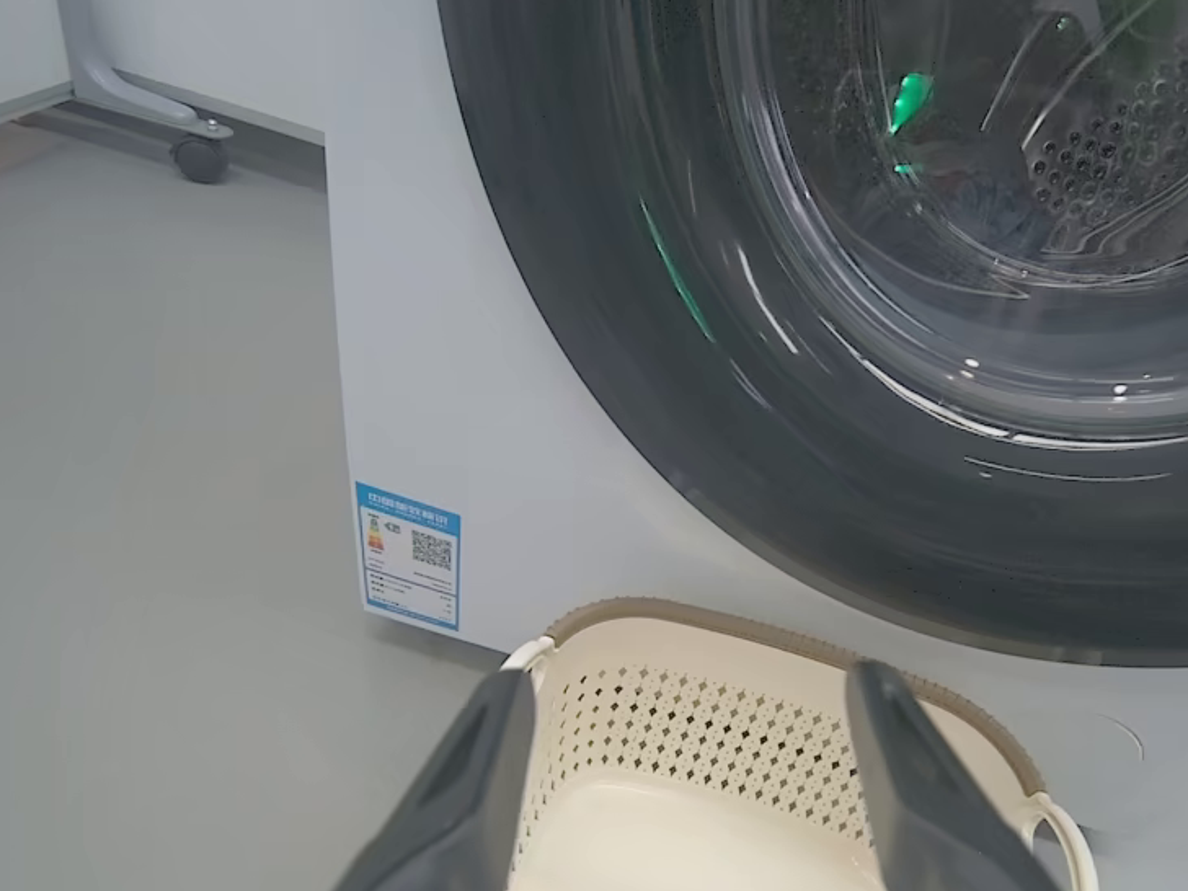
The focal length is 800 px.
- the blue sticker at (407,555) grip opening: 6.0cm
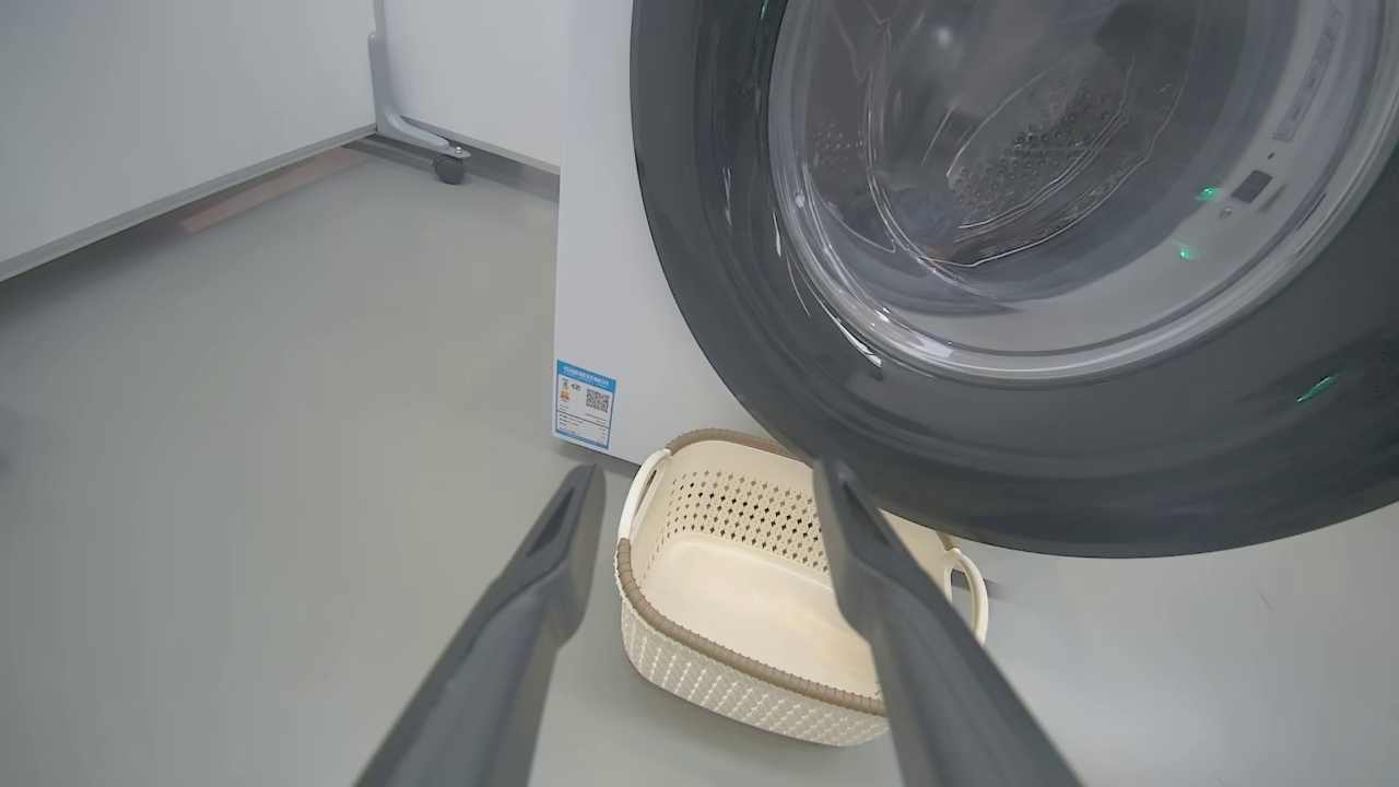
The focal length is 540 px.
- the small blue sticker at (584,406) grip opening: 6.0cm
